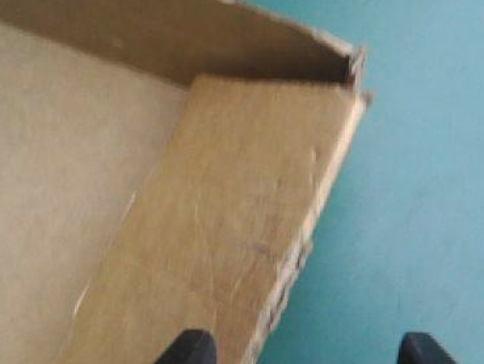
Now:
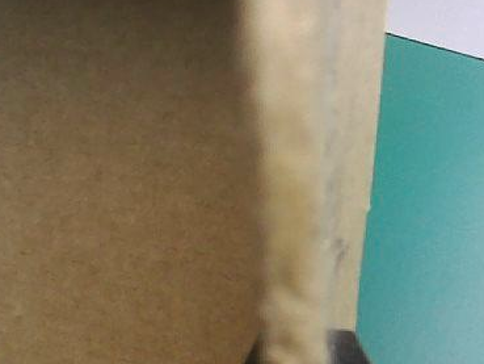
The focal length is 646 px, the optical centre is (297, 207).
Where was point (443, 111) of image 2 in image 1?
out of view
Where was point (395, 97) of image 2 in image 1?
out of view
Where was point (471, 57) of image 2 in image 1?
out of view
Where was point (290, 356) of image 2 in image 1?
moved
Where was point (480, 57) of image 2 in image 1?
out of view
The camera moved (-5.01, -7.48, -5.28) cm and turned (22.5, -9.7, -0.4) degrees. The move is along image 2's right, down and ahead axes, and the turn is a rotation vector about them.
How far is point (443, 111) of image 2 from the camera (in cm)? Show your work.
Match in image 1: out of view, so can't triangulate
Depth ≈ 50.0 cm
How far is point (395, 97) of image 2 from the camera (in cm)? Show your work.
Match in image 1: out of view, so can't triangulate
Depth ≈ 51.6 cm
